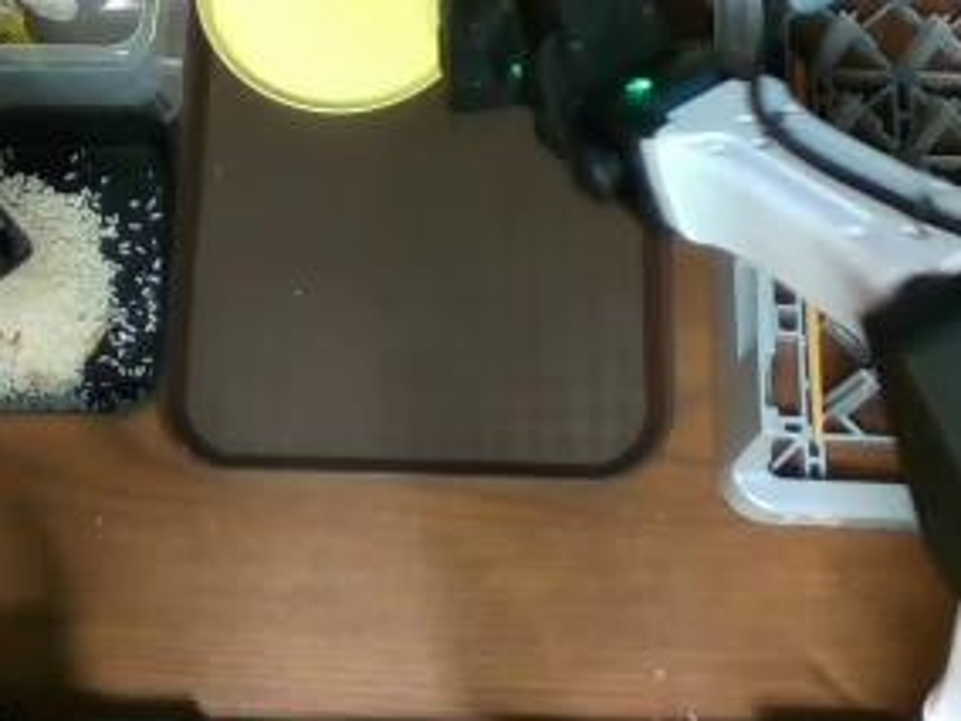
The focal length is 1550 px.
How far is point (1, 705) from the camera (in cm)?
69.6
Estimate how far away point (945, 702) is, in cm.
65.4
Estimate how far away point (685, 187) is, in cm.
64.1
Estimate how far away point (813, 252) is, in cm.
56.2
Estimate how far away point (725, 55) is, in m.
0.681
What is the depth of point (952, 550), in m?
0.514
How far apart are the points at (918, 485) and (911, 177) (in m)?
0.110
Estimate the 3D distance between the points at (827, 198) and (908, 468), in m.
0.101
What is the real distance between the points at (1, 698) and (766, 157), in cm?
41.3
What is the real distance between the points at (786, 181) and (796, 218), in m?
0.021
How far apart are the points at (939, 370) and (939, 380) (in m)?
0.003
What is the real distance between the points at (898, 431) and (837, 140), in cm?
12.9
